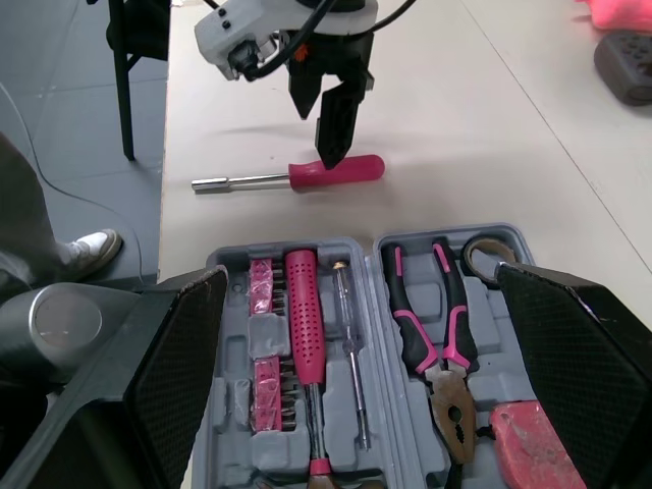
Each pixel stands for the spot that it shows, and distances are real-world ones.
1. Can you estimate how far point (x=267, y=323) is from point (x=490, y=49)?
16.7 inches.
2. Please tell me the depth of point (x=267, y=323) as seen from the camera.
11.0 inches.
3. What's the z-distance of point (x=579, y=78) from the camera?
17.5 inches.
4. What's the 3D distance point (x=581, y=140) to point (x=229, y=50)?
13.7 inches.
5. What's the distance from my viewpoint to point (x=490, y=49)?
18.8 inches.
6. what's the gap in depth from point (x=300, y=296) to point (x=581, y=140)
4.1 inches.
